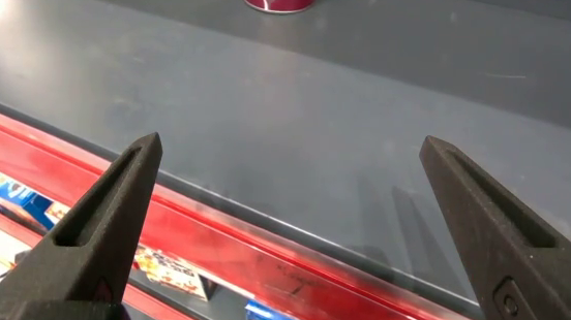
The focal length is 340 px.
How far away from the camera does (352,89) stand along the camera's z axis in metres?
0.219

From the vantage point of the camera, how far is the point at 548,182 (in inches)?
7.19

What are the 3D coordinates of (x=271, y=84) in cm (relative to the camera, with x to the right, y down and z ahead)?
(-0.9, -4.9, 21.9)

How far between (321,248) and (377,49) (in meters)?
0.160

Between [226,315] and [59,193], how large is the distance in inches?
13.99

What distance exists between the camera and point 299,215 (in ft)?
0.535

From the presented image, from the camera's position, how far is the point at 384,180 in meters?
0.178

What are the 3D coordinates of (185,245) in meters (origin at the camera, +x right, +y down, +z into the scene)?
(-0.053, 0.045, 0.176)

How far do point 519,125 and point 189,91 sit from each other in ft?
0.656

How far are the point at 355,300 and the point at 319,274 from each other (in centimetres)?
2.0

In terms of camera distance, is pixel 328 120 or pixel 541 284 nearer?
pixel 541 284

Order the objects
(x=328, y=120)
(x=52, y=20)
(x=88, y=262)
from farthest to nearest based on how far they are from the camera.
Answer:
(x=52, y=20), (x=328, y=120), (x=88, y=262)

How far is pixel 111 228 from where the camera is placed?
80 mm

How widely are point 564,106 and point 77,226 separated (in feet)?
0.874

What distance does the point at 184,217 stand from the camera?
166 millimetres

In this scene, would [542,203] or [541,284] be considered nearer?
[541,284]

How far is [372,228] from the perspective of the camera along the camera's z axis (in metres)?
0.161

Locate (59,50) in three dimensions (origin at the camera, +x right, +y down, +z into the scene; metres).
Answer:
(-0.158, -0.077, 0.227)

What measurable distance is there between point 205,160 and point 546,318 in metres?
0.147

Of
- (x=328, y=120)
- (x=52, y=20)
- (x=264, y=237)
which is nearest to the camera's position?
(x=264, y=237)

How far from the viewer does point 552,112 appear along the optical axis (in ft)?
0.702

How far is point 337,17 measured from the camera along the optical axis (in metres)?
0.273
